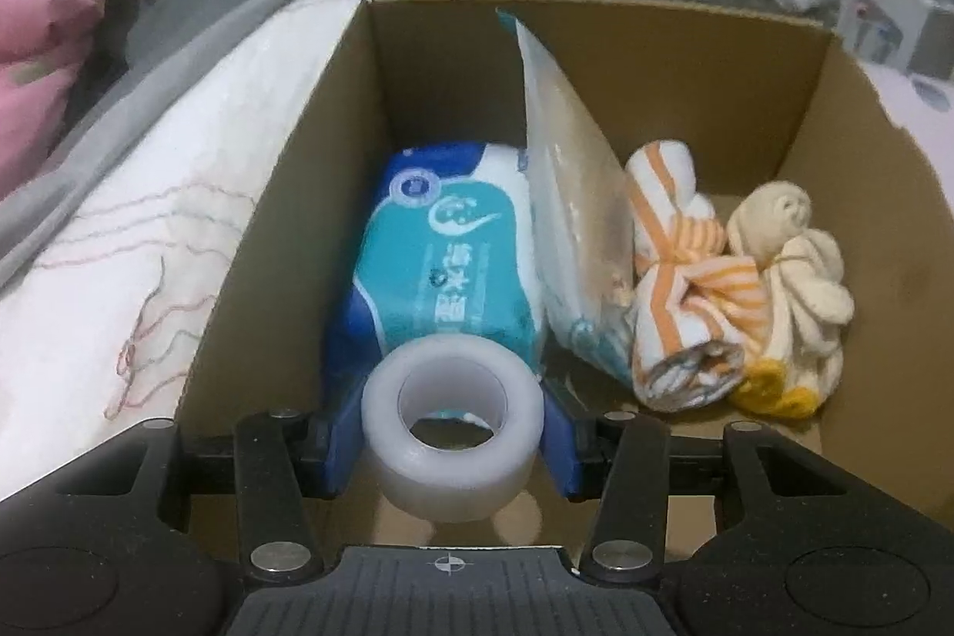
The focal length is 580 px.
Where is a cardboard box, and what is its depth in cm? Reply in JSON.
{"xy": [764, 98], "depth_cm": 23.4}
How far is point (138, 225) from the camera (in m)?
0.21
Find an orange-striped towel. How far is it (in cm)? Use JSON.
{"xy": [701, 303], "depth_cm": 20.3}
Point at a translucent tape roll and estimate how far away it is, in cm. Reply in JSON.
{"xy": [460, 376], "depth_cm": 13.7}
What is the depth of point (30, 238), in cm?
21.8
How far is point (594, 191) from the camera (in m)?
0.20
